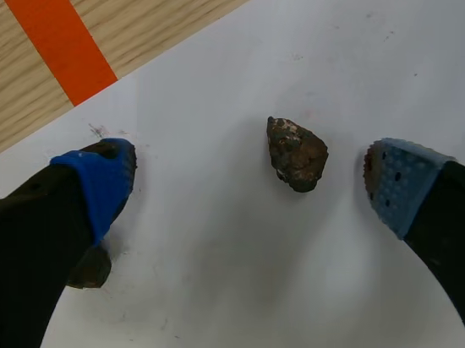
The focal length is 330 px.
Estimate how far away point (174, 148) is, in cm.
12.5
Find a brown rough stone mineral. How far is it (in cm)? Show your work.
Pixel: (296, 154)
Edge pixels: (268, 142), (322, 171)
Size in the image = √((322 - 268)² + (171 - 142)²) = 61 px
Physical size ≈ 2.0 cm
Distance from the camera = focal length × physical size / size in the image = 330 × 2.0 / 61 = 10.8 cm
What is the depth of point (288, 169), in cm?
10.4
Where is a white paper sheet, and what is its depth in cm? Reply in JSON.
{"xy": [352, 44], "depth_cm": 11.3}
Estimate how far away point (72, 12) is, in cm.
11.4
